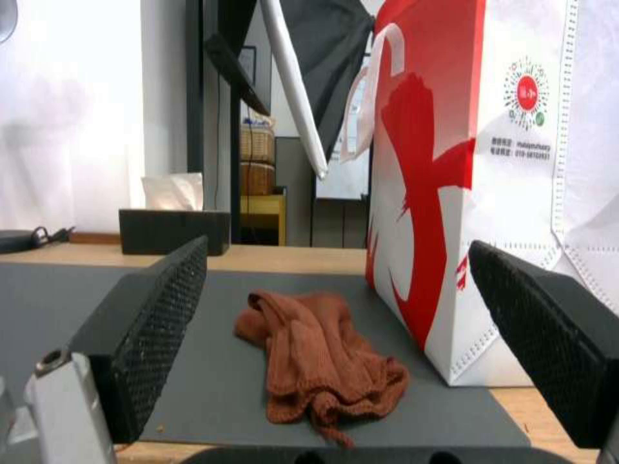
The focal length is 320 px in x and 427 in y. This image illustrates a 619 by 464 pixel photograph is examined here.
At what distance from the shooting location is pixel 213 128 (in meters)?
1.11

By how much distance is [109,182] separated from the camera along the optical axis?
878 millimetres

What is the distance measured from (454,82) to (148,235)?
701mm

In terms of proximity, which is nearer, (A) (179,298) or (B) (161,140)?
(A) (179,298)

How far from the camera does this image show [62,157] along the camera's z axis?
0.88 meters

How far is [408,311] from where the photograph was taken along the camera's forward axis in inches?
14.35

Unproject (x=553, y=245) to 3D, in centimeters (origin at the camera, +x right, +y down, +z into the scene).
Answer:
(22.1, 0.8, 28.4)

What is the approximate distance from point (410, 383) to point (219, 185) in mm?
1036

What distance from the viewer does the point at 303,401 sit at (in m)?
0.25

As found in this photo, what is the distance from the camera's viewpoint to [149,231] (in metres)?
0.74

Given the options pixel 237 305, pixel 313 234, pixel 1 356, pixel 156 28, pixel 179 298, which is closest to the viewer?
pixel 179 298

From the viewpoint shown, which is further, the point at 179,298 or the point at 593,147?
the point at 593,147

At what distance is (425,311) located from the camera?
1.083 feet

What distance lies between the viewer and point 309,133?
96.3cm

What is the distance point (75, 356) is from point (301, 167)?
8.670 feet

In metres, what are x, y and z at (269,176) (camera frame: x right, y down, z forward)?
(-0.308, -0.320, 2.391)

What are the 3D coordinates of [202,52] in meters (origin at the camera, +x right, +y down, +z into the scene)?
(-0.337, -0.422, 0.973)

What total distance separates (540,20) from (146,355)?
336 millimetres

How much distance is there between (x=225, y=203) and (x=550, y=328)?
4.227 ft

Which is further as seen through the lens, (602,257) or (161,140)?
(161,140)

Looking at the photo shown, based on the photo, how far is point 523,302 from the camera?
3.67 inches

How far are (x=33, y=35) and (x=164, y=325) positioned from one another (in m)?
1.12

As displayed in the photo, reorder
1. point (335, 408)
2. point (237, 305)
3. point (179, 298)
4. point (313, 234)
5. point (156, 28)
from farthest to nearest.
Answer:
point (313, 234) > point (156, 28) > point (237, 305) > point (335, 408) > point (179, 298)
